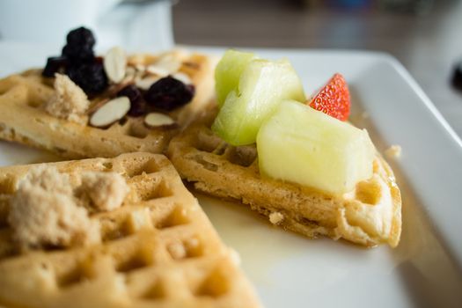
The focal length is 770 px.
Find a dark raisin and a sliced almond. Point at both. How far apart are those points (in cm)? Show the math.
Dark raisin: at (169, 93), depth: about 30.6 cm
Sliced almond: at (110, 112), depth: about 30.1 cm
Difference in the image plane: about 2.4 cm
Depth difference = 30.6 - 30.1 = 0.5 cm
Distance = sqrt(difference in the image plane^2 + depth difference^2) = sqrt(2.4^2 + 0.5^2) = 2.5 cm
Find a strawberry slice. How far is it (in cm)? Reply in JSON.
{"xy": [333, 99], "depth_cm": 28.6}
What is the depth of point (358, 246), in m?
0.27
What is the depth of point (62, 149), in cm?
30.0
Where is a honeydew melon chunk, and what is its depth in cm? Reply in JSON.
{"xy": [313, 150], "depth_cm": 25.8}
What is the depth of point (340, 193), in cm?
26.1
